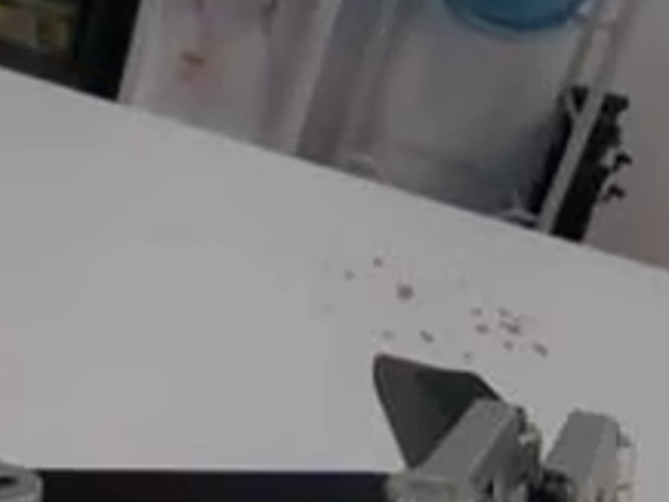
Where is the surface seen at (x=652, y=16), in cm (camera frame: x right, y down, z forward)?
(55.2, -42.1, 189.6)

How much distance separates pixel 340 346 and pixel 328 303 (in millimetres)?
37

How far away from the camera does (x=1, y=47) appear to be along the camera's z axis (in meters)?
1.723

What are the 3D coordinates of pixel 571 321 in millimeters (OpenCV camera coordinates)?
(121, 35, 575)

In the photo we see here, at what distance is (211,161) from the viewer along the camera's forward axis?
24.45 inches

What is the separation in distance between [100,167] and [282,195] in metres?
0.110

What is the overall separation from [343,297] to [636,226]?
1648 millimetres

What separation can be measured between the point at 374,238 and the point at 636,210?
1556 mm

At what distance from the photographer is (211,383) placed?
0.407 m

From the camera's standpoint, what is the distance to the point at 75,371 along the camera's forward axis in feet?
1.249

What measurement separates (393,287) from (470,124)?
1.453 m

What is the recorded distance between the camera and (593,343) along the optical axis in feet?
1.834

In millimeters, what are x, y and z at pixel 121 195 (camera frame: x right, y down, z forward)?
(-114, -29, 533)

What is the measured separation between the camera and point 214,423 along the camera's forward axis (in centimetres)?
38.3

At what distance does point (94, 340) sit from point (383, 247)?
0.714 ft

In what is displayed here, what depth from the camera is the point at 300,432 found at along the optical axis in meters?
0.398

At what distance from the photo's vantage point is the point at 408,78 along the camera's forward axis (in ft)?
6.286

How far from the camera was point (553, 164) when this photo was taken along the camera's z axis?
1907mm
